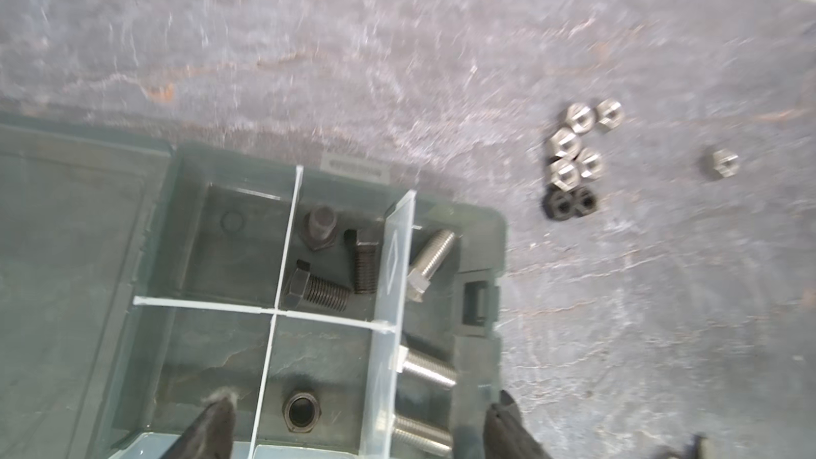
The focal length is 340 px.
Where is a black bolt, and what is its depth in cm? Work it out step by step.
Pixel: (362, 238)
Edges: (361, 228), (369, 293)
Span in the image = √((369 − 361)² + (293 − 228)²) = 65 px
Actual span ≈ 4.0 cm
Distance = focal length × actual span / span in the image = 340 × 4.0 / 65 = 20.9 cm
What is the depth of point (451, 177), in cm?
26.7
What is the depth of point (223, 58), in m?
0.250
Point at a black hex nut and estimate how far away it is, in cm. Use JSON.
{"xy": [586, 200], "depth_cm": 27.9}
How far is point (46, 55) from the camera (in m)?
0.227
